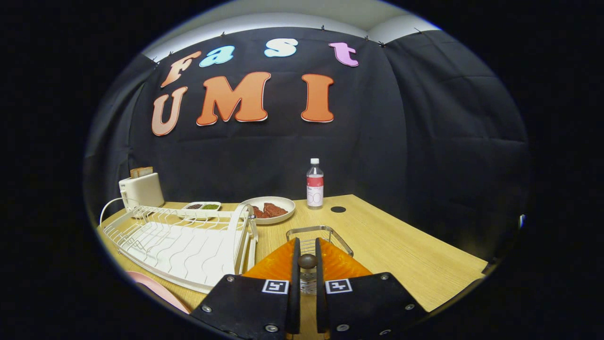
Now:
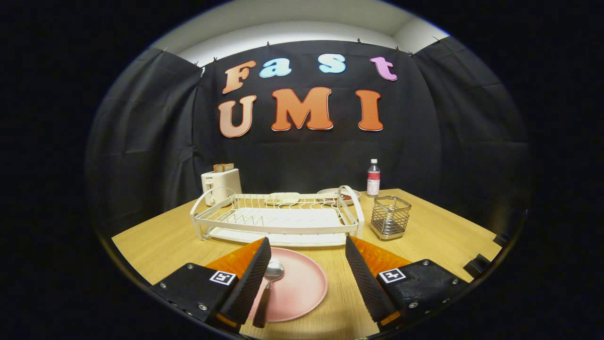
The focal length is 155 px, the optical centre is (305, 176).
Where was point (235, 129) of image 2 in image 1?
[163, 126]
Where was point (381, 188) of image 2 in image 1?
[327, 195]
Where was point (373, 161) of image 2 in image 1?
[314, 161]
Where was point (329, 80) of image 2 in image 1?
[272, 65]
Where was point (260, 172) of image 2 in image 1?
[187, 177]
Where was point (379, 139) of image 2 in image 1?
[328, 132]
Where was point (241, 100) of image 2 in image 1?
[174, 93]
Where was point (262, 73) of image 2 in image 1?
[202, 63]
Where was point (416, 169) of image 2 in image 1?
[376, 169]
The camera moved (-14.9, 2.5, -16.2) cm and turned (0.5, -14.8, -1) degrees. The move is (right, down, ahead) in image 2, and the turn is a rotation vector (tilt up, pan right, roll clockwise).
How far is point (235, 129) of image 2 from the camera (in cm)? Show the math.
In image 1: (163, 126)
Lens distortion: too large to triangulate
Estimated depth ≈ 84.7 cm
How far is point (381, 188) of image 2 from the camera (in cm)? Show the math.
In image 1: (327, 195)
Lens distortion: too large to triangulate
Estimated depth ≈ 81.2 cm
